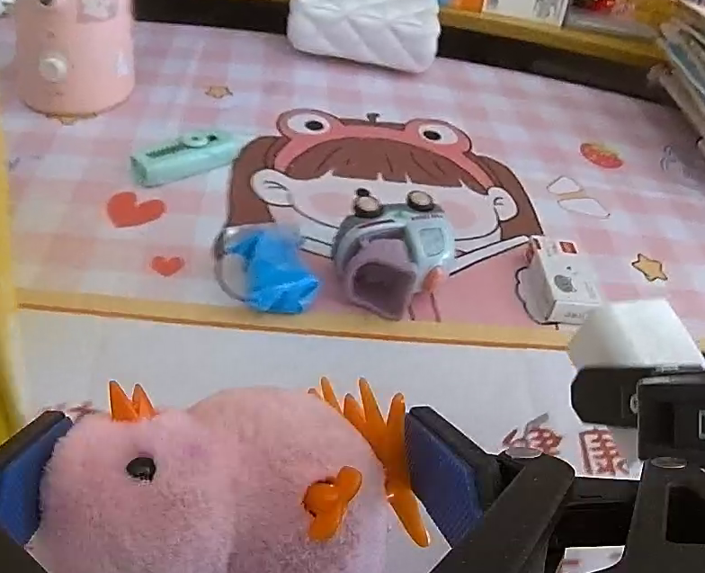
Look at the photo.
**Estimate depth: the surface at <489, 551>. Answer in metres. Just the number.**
0.076

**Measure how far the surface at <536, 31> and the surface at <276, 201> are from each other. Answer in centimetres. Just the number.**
36.7

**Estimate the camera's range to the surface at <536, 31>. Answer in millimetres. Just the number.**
598

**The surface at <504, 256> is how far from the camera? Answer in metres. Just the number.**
0.381

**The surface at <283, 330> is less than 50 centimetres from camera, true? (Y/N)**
Y

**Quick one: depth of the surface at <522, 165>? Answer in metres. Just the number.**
0.465

